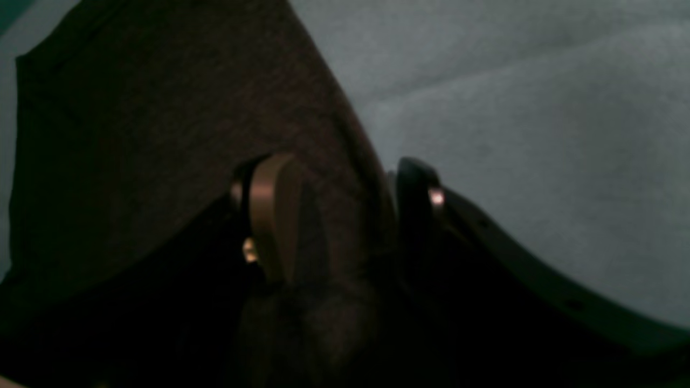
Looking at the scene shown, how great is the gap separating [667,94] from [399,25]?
10.5 cm

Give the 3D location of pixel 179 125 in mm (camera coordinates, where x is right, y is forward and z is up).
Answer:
(-84, 150, 35)

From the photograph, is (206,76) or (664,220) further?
(206,76)

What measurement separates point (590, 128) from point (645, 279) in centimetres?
5.9

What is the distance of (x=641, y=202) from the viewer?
0.11 m

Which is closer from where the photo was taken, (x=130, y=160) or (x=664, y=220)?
(x=664, y=220)

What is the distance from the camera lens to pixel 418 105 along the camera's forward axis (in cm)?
12.9

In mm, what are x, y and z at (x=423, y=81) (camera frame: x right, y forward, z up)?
(34, 128, 49)

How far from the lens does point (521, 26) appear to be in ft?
0.39

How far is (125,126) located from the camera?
6.22 inches

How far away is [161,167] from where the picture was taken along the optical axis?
150mm

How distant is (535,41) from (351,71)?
2.99 inches

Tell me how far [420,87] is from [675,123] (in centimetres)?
9.2

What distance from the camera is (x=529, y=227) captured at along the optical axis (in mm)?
115

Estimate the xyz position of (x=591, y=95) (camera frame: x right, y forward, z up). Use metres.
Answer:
(0.094, 0.112, 0.038)

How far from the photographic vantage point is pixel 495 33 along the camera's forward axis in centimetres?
12.2

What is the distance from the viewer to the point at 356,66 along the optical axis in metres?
0.14

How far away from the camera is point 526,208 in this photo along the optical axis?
4.56 inches

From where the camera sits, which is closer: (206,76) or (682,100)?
(682,100)

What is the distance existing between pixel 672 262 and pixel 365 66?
0.14m
